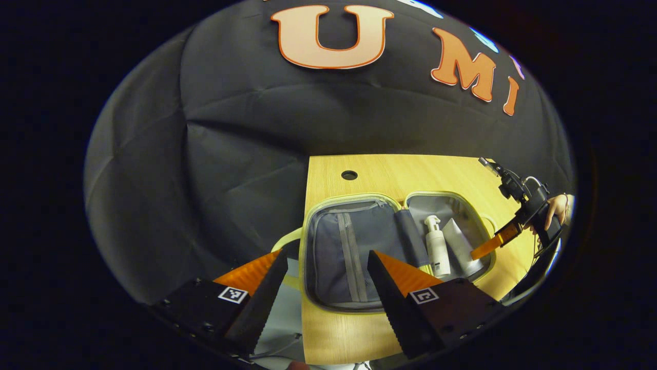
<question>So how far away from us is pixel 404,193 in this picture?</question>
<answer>approx. 18.9 inches</answer>
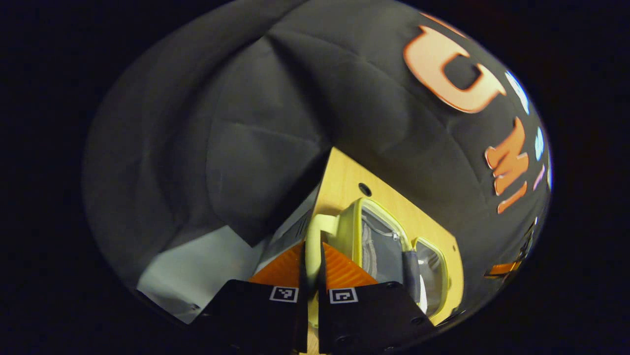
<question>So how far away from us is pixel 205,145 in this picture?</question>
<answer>approx. 14.0 inches</answer>
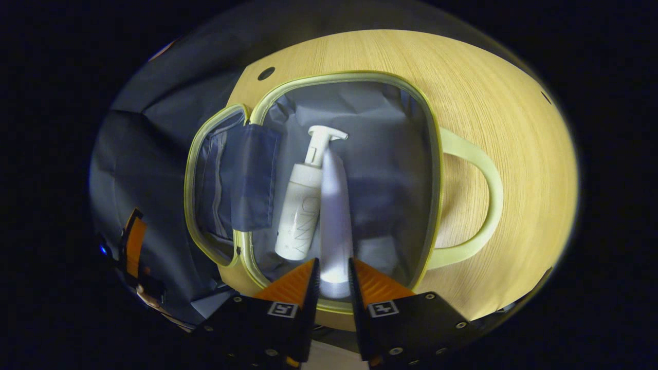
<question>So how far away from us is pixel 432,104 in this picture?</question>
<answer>approx. 6.8 inches</answer>
